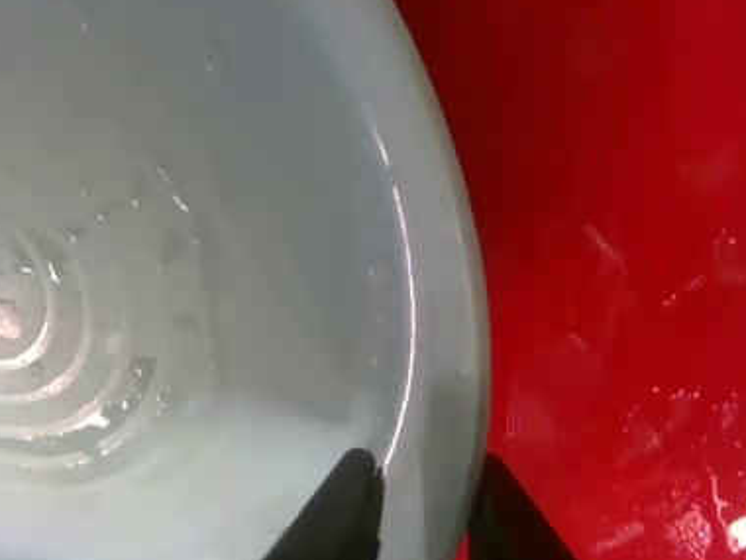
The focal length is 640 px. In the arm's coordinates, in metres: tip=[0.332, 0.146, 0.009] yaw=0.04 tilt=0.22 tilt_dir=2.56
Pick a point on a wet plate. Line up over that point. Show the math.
Wet plate: pixel (91, 252)
Spot straight below the gripper: (426, 449)
Error right in the picture ≈ -0.059 m
Error up in the picture ≈ 0.028 m
Picture right, in the arm's axes = (cos(yaw), sin(yaw)) = (cos(0.04), sin(0.04)) = (0.999, 0.040)
Picture up, in the arm's axes = (-sin(yaw), cos(yaw)) = (-0.040, 0.999)
Move = error right × picture right + error up × picture up = -0.059 × (0.999, 0.040) + 0.028 × (-0.040, 0.999) = (-0.060, 0.026) m
Target = tip + move = (0.332, 0.146) + (-0.060, 0.026) = (0.272, 0.172) m
Distance to move = √((-0.060)² + 0.026²) = 0.065 m
Lined up already (within 0.02 m)? 0.065 ≥ 0.02, so no
